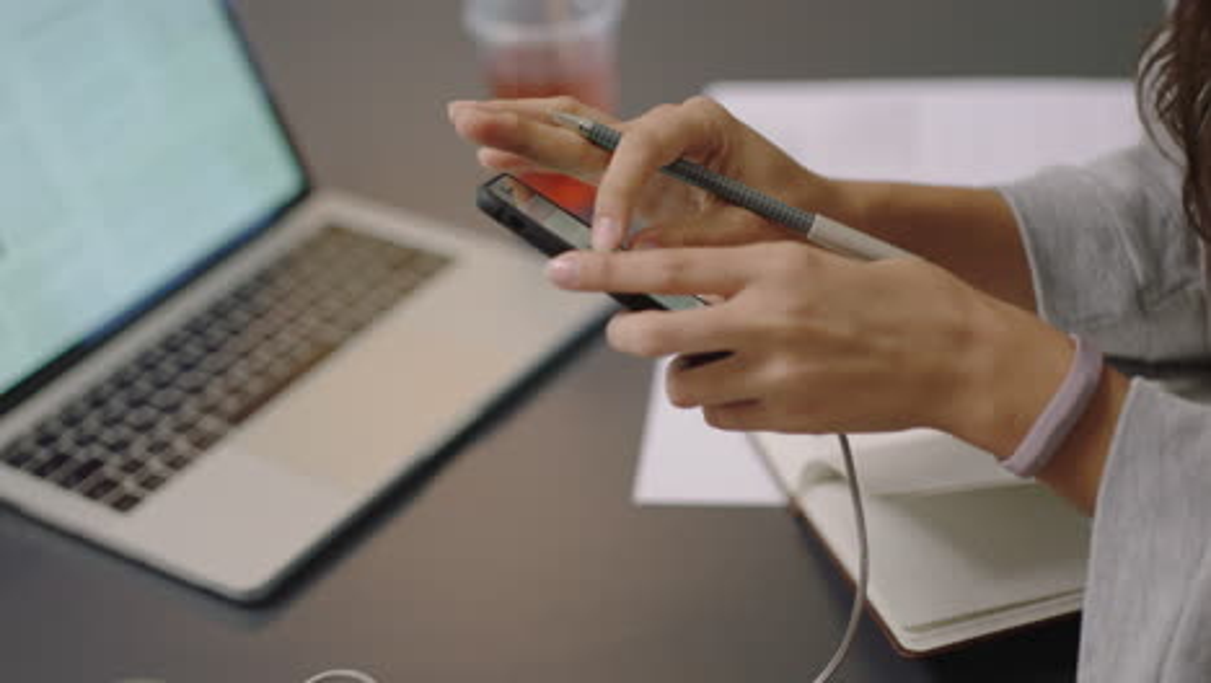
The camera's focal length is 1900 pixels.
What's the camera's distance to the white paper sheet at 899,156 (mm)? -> Maybe 928 mm.
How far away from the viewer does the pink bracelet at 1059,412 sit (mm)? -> Estimated at 614 mm.
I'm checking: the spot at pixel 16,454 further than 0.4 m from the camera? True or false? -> True.
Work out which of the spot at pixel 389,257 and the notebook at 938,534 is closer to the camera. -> The notebook at 938,534, by the look of it.
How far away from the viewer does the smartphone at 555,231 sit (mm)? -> 635 mm, roughly.
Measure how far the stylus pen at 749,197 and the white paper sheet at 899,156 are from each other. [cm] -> approx 29.2 cm
